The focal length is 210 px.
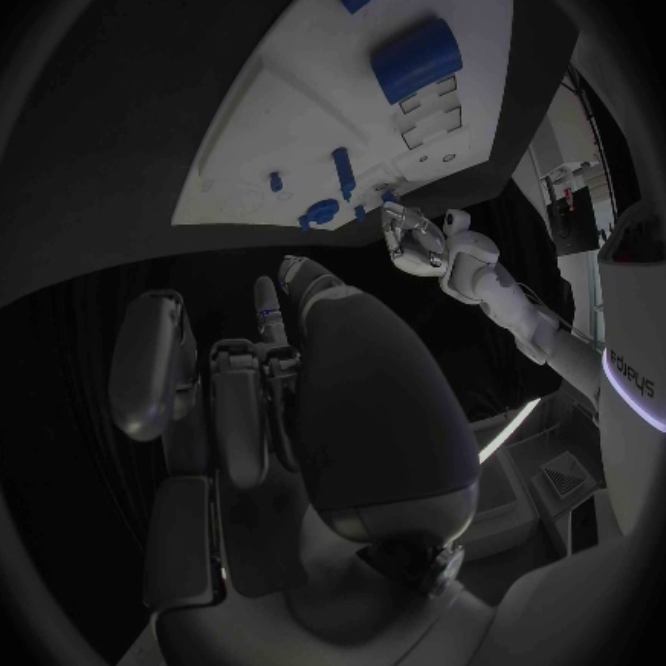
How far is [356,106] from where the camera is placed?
0.457 ft

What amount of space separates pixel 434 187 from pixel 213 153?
43.8 cm

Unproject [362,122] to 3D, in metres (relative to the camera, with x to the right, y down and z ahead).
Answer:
(0.033, -0.168, 0.162)

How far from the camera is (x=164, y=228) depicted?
8.31 inches

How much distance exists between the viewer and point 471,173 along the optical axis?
33.0 cm

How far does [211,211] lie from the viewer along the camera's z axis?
226mm

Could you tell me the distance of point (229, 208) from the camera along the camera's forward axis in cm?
23.9

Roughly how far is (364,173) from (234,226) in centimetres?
22.1

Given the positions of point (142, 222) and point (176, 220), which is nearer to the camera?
point (142, 222)

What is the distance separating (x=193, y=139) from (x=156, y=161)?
1.58 inches

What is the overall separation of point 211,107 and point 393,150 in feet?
0.713

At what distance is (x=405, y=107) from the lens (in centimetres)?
13.6

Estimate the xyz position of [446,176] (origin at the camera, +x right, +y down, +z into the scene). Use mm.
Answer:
(236, -251, 334)

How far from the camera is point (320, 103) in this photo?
0.121m

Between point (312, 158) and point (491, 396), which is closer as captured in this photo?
point (312, 158)

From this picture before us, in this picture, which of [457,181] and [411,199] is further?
[411,199]

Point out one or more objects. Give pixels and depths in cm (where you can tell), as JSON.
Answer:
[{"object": "thick cylinder", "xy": [419, 58]}, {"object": "board", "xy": [342, 126], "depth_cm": 15.0}]

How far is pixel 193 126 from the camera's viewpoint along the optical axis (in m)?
0.108
